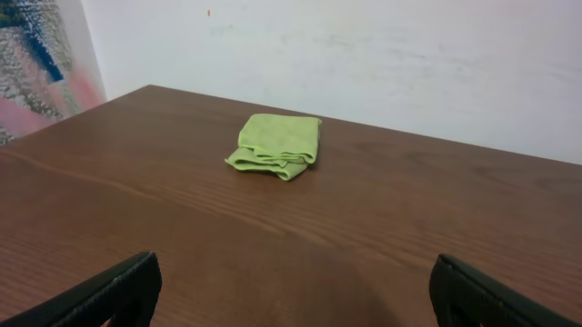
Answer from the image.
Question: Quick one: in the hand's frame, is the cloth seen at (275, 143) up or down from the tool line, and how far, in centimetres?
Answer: Go 9.7 centimetres down.

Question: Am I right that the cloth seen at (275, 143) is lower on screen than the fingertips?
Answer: No.

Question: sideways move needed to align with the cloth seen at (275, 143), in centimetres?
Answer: Close to 2.6 centimetres left.

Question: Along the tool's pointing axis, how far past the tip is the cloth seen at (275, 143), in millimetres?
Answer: About 343 millimetres, forward only.

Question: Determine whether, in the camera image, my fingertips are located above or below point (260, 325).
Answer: The fingertips appear above point (260, 325) in the camera image.

